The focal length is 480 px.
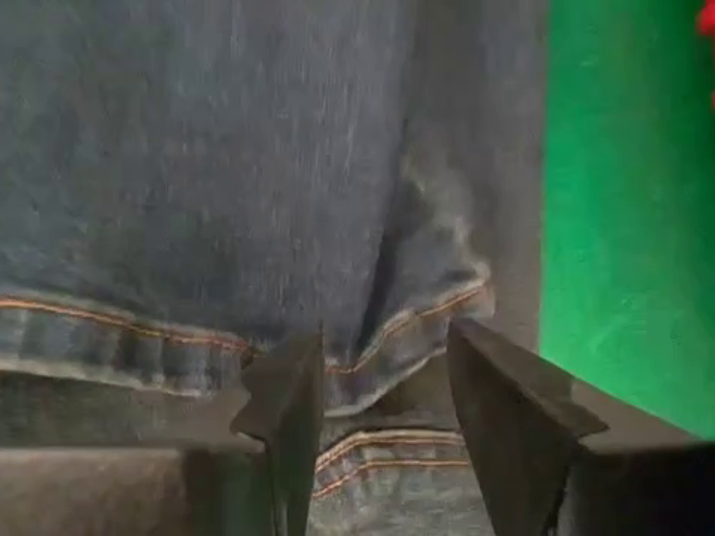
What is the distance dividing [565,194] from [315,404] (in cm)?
16.1

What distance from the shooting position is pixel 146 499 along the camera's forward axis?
3.5cm

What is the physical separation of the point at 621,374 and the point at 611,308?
0.029m

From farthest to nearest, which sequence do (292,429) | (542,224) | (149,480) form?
(542,224), (292,429), (149,480)

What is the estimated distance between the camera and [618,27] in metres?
0.208

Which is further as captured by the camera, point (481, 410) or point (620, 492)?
point (481, 410)

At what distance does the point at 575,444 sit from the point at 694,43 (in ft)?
0.747

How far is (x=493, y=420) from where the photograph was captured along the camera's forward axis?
0.082 metres

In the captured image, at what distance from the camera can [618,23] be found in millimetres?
208

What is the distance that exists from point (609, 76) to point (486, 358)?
177 millimetres

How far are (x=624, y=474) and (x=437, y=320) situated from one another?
0.371 ft

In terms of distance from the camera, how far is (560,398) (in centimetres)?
7.0

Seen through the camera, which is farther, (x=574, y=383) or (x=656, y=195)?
(x=656, y=195)

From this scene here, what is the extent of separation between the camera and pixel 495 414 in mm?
82

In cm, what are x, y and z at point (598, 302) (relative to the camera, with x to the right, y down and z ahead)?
(10.1, 1.5, 20.8)

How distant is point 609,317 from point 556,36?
119mm

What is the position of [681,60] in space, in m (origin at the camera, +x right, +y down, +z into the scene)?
(0.139, -0.089, 0.213)

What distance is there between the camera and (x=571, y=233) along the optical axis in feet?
0.674

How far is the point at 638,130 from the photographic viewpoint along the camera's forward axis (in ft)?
0.689

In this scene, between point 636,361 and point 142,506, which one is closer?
point 142,506

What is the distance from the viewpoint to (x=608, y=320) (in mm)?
209

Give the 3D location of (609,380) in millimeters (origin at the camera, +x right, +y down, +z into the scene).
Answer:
(107, 48, 210)

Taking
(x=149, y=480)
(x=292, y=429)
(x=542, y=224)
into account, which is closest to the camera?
(x=149, y=480)
